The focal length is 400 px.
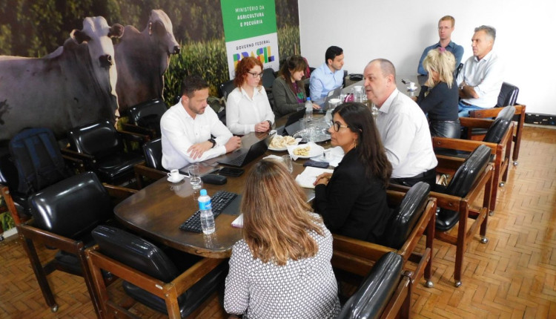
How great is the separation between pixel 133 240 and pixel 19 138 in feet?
7.62

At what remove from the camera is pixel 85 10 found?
13.4ft

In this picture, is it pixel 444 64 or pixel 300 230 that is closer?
pixel 300 230

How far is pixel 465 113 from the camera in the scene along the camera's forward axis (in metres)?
4.45

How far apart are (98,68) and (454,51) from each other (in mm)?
4611

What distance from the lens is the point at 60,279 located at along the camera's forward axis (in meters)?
3.07

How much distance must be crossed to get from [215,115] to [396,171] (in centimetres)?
155

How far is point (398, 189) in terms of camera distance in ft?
8.35

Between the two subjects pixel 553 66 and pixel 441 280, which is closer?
pixel 441 280

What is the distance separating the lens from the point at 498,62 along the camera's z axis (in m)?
4.35

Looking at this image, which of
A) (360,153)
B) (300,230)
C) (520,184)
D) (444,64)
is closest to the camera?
(300,230)

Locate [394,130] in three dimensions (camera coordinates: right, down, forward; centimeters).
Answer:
(76, -19, 263)

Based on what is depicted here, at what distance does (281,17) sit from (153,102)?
10.3 feet

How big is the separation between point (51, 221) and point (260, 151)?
4.57ft

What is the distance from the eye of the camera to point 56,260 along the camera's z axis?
8.23ft

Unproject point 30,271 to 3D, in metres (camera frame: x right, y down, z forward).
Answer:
(-1.97, 0.89, 3.20)

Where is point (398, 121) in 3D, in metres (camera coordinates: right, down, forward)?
(0.78, -0.25, 2.62)

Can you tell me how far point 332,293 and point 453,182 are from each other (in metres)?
1.30

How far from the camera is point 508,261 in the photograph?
2.88m

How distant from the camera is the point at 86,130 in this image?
12.8 ft

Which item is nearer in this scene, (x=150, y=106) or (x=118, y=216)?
(x=118, y=216)

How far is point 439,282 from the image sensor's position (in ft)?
8.95

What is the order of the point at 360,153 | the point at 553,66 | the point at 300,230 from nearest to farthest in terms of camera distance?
the point at 300,230, the point at 360,153, the point at 553,66
